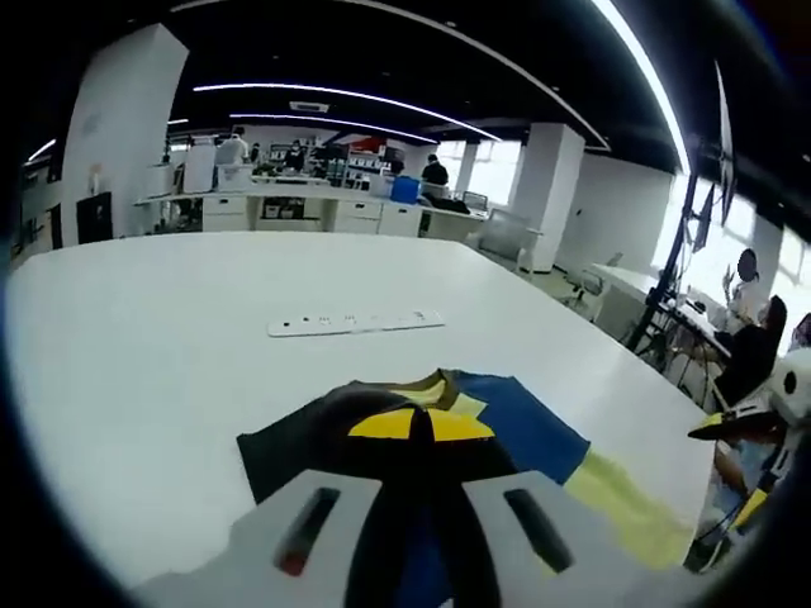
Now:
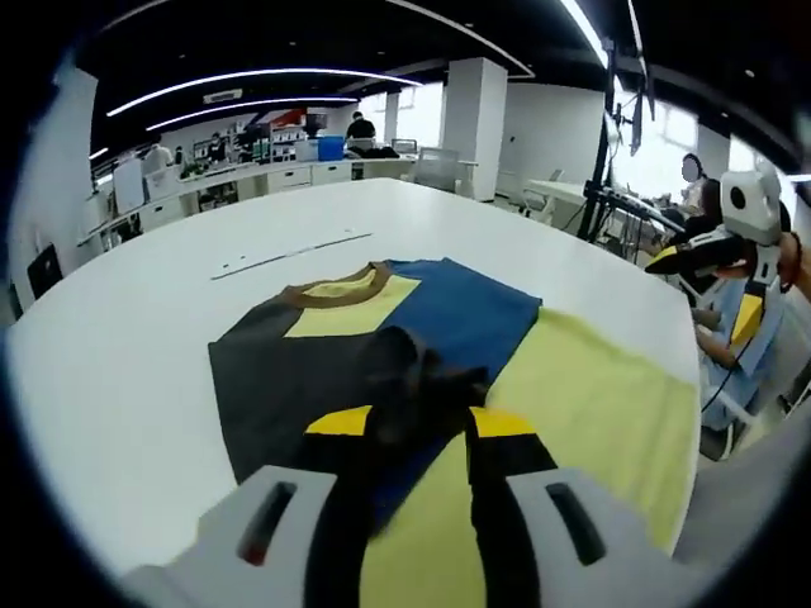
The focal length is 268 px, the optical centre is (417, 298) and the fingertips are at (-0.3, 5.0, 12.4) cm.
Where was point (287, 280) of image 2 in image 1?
[351, 369]
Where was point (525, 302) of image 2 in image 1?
[575, 443]
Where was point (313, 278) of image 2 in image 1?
[380, 374]
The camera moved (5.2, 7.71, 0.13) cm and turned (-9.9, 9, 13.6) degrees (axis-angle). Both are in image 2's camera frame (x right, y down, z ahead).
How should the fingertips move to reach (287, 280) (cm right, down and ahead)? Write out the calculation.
Same point in image 1: (351, 369)
Lens distortion: too large to triangulate
Depth by eye ≈ 31.1 cm
Right of the camera ≈ -16.6 cm
Down from the camera ≈ -2.2 cm
From the fingertips = (right, down, depth) − fingertips = (-16.6, -2.2, 31.1) − (-0.3, 5.0, 12.4) = (-16.3, -7.2, 18.7) cm
Is that point where the fingertips would close? no
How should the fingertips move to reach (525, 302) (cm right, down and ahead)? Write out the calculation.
Same point in image 1: (575, 443)
Lens distortion: too large to triangulate
Depth by eye ≈ 28.8 cm
Right of the camera ≈ 12.2 cm
Down from the camera ≈ 0.4 cm
From the fingertips = (right, down, depth) − fingertips = (12.2, 0.4, 28.8) − (-0.3, 5.0, 12.4) = (12.5, -4.6, 16.4) cm
Is that point where the fingertips would close? no
